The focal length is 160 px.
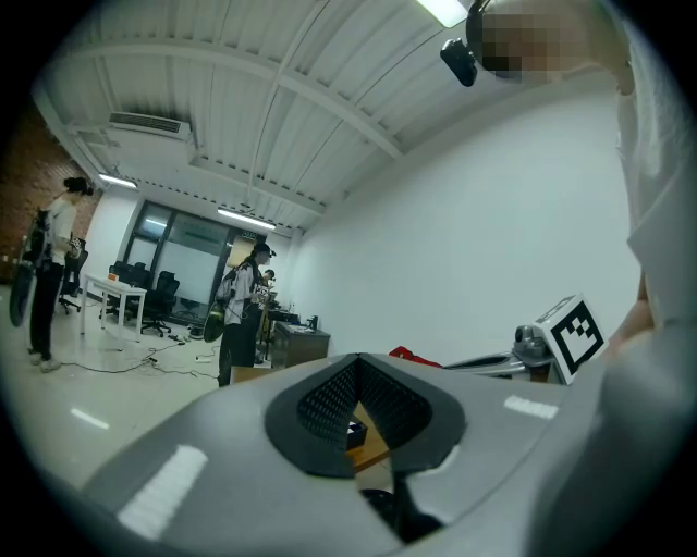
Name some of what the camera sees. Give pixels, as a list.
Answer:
- table (373,446)

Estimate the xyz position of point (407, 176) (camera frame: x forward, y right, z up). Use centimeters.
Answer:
(139.7, 53.9, 96.9)

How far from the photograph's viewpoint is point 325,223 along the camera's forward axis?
106.39 inches

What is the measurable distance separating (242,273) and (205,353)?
1588 millimetres

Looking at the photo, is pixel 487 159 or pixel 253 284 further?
pixel 253 284

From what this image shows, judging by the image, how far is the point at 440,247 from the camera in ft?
3.347

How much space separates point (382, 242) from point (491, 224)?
893 mm

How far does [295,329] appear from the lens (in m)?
1.758

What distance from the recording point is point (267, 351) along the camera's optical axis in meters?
2.335

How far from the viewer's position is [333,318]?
182.9 centimetres

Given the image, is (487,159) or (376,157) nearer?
(487,159)

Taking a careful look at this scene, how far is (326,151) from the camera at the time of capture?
5.695ft

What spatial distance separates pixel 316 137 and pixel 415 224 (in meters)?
1.535

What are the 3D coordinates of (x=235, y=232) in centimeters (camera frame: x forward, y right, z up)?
(339.3, -277.9, 107.5)

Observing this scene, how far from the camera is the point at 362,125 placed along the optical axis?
46.39 inches

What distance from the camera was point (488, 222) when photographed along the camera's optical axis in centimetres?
78.5

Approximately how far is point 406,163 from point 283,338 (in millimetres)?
2293

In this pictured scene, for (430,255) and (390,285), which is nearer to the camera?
(430,255)
